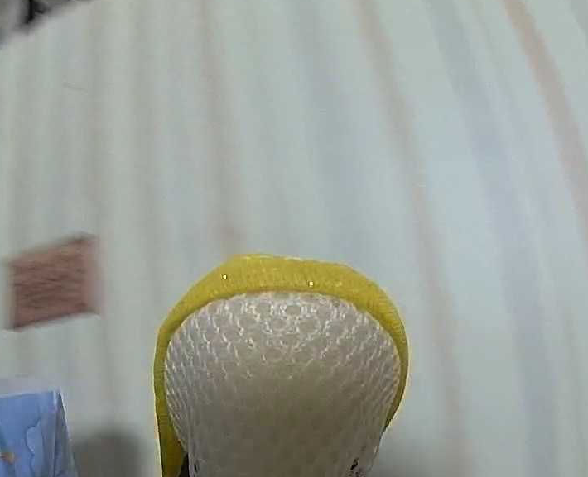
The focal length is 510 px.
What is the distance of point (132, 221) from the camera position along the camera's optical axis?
0.900 feet

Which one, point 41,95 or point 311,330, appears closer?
point 311,330

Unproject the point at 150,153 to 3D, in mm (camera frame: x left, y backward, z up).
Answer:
(81, -281, 51)

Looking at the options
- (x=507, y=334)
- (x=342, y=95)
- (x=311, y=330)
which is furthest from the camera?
(x=342, y=95)

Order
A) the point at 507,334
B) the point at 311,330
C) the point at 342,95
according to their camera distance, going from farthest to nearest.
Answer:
the point at 342,95
the point at 507,334
the point at 311,330

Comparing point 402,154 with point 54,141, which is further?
point 54,141

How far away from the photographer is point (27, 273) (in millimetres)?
286

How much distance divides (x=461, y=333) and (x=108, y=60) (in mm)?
270

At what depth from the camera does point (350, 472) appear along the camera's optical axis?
97mm

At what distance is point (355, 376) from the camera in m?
0.10

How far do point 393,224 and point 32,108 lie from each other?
0.26 meters

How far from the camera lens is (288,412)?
0.09 m

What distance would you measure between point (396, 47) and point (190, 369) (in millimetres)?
224

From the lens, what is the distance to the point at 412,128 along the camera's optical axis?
25.1 centimetres

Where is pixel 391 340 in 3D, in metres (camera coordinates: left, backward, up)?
(-0.022, -0.109, -0.022)

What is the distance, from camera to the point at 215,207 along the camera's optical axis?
0.865 feet

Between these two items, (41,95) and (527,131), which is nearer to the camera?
(527,131)

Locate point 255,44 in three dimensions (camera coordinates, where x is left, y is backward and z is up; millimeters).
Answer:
(21, -283, 115)

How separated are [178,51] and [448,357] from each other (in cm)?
23.3

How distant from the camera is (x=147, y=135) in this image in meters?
0.28

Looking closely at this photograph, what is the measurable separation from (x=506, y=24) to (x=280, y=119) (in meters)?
0.14

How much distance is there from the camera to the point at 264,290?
0.329ft

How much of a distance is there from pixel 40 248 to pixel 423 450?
247 millimetres
